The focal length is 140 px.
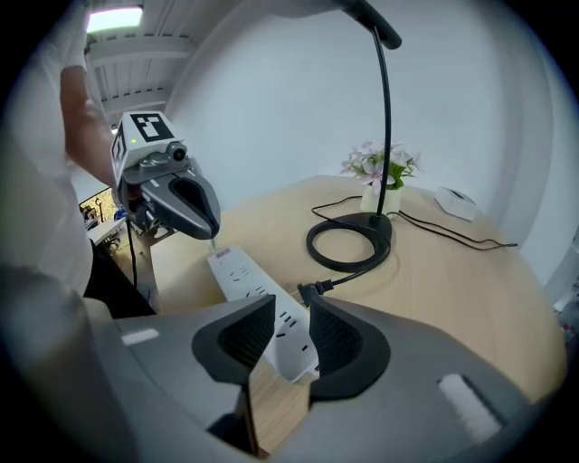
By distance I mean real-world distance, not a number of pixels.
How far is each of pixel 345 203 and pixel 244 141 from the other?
1.226m

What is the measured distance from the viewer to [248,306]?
0.087 meters

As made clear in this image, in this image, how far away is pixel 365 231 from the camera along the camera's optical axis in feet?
0.832

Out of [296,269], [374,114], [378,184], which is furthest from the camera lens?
[374,114]

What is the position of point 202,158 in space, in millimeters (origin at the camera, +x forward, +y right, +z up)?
(1772, -1371, 1102)

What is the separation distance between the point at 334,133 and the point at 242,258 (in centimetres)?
86.9

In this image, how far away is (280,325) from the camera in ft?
0.356

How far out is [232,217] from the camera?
39.6 centimetres

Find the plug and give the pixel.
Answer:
[313,292]

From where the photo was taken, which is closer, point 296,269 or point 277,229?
point 296,269

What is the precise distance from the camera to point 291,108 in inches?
29.66

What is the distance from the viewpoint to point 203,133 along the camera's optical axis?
1481 millimetres

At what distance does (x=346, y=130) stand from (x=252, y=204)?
688mm

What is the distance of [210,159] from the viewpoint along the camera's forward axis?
165.3 centimetres

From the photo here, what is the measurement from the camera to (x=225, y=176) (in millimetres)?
1601

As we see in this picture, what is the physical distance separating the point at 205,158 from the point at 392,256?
235.6 centimetres

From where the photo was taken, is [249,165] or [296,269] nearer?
[296,269]

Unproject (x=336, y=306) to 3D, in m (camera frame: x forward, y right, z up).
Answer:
(0.082, 0.031, -0.052)
